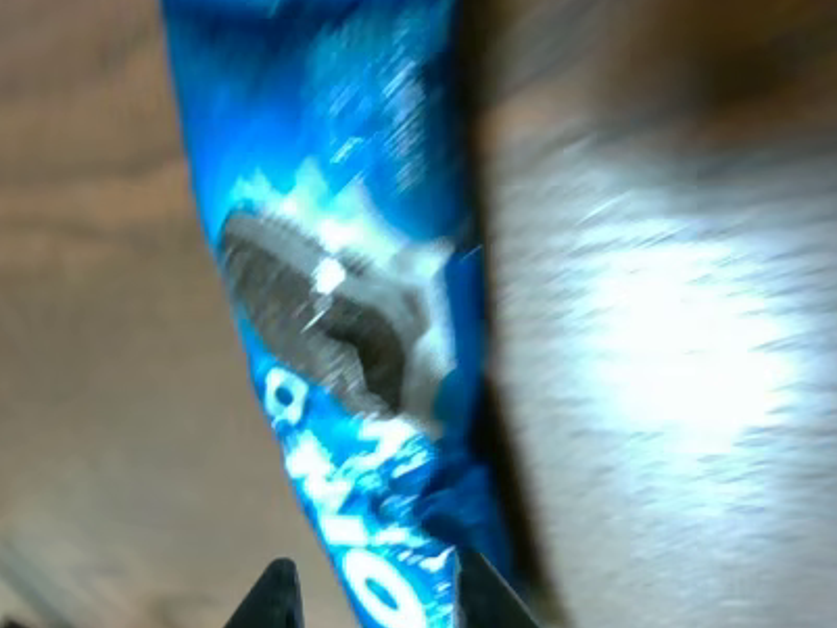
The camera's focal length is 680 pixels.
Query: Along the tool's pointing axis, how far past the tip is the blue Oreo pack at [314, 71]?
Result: Around 4.0 cm forward.
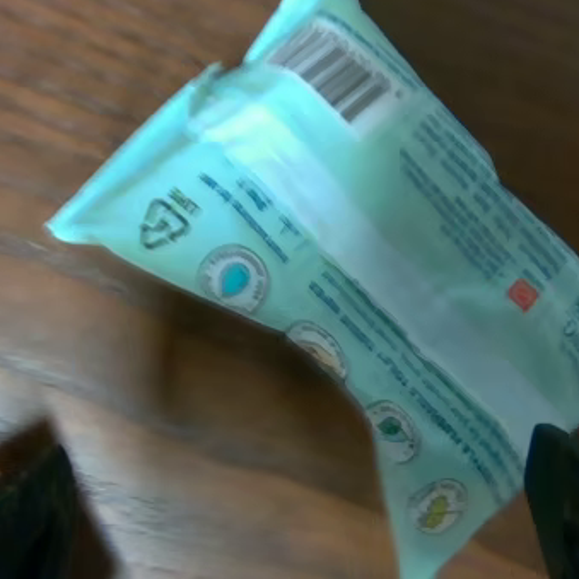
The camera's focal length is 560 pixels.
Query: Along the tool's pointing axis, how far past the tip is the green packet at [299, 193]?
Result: Around 2.8 cm forward.
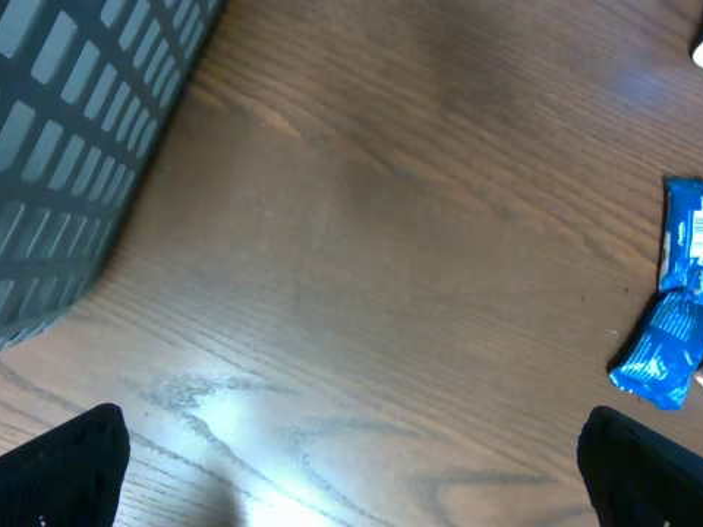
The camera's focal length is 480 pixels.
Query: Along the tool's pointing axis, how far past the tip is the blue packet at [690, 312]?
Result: Around 24.6 cm forward.
